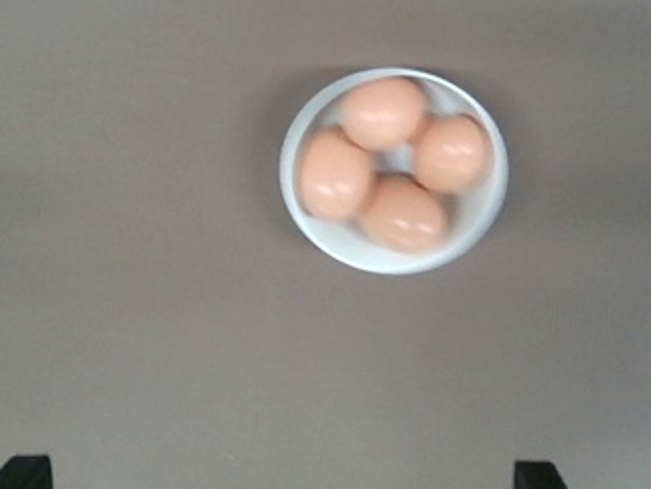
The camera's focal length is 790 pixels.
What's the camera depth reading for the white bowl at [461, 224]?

0.443 meters

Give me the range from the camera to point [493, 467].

0.580 meters

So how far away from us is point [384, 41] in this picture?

0.433 meters

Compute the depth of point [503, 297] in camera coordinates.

0.510 meters

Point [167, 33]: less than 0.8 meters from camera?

yes

